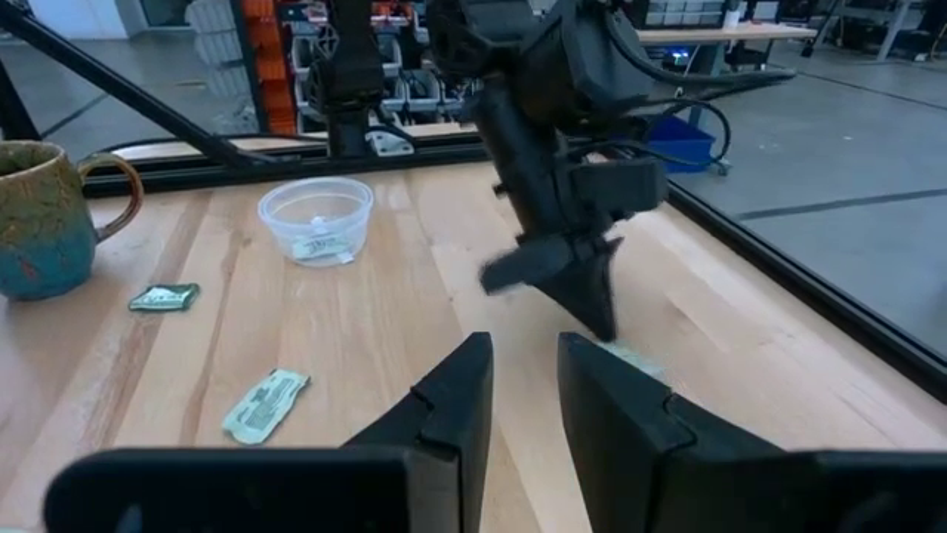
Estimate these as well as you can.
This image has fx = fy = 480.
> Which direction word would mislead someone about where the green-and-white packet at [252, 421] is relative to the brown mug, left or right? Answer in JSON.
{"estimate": "left"}
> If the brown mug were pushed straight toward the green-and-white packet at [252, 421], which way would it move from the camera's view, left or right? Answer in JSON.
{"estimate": "right"}
